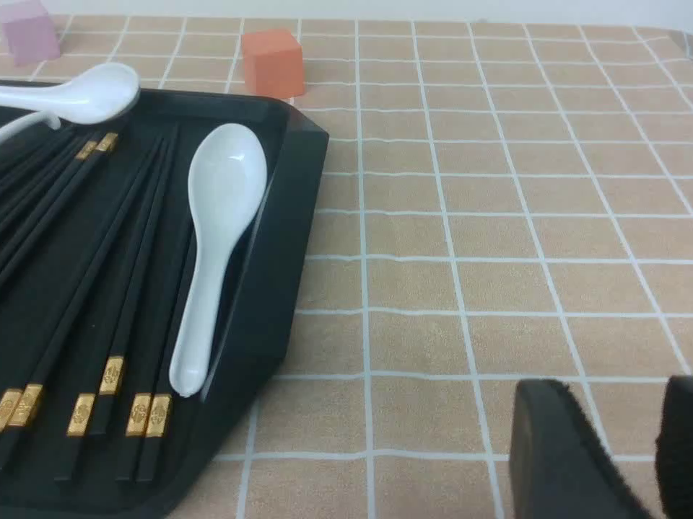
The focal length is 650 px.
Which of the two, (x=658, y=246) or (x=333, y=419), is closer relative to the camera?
(x=333, y=419)

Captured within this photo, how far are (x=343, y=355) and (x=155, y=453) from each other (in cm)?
10.0

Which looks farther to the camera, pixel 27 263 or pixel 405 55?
pixel 405 55

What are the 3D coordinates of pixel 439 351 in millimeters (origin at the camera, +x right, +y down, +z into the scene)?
(47, 46, 328)

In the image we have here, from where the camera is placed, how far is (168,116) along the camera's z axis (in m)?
0.48

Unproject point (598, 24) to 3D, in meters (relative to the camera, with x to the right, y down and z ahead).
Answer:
(0.251, -0.235, 0.658)

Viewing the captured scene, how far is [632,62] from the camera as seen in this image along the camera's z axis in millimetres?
590

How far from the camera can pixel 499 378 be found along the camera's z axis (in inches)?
12.41

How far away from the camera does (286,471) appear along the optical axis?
0.27 meters

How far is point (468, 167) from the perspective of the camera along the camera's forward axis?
46.0 cm

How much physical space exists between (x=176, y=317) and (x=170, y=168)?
0.448ft

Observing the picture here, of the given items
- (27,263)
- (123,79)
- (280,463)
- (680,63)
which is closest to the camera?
(280,463)

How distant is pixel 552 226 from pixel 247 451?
0.24 meters

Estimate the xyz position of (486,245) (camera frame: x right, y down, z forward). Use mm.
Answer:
(84, -8, 395)

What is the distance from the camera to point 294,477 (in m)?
0.27

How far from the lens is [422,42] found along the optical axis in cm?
62.0

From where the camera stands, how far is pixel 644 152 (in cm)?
47.9

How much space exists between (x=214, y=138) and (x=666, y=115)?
35.5 centimetres

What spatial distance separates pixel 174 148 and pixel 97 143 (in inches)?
2.03

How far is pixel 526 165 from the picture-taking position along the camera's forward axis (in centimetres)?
46.3

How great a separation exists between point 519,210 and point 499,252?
4.8cm

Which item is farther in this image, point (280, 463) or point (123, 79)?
point (123, 79)

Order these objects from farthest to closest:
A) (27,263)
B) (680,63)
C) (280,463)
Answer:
(680,63), (27,263), (280,463)
